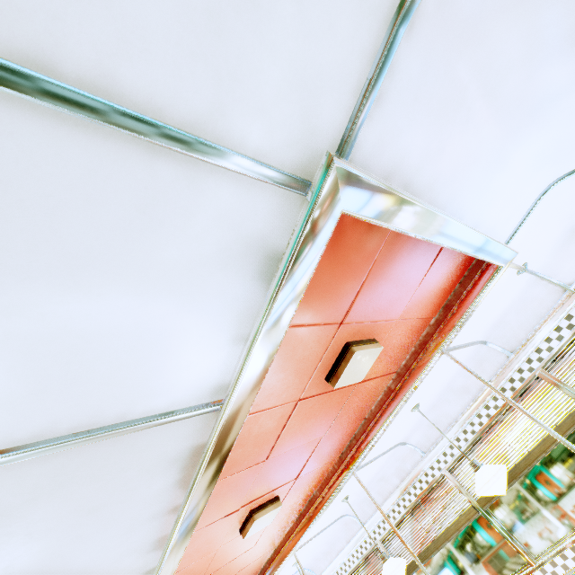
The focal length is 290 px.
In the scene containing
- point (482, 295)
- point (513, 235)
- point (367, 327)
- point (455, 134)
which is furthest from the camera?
point (482, 295)

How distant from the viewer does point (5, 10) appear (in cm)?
45

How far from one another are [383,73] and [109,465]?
1.67m

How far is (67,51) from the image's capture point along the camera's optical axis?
0.50m

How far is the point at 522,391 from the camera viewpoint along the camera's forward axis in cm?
361

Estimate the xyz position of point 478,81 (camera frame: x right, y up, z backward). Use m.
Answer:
(0.72, 0.78, -1.09)

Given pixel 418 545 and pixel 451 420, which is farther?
pixel 418 545

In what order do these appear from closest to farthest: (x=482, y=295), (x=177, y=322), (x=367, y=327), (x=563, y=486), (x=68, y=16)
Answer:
(x=68, y=16) < (x=177, y=322) < (x=367, y=327) < (x=482, y=295) < (x=563, y=486)

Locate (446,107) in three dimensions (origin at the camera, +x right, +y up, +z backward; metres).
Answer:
(0.61, 0.68, -1.09)

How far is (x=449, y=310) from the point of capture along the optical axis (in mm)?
2521

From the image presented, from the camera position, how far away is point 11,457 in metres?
0.85

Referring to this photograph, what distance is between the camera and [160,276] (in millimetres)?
824

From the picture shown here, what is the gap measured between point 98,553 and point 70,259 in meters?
1.64

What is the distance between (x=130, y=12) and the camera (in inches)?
20.5

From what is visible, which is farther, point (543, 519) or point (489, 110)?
point (543, 519)

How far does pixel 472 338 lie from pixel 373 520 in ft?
12.7

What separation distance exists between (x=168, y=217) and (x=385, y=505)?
5.92 metres

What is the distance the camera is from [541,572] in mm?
3414

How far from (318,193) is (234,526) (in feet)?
10.3

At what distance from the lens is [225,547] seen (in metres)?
2.87

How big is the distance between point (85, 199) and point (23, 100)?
0.19 m

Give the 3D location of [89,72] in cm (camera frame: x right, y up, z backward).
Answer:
(-37, 40, -53)
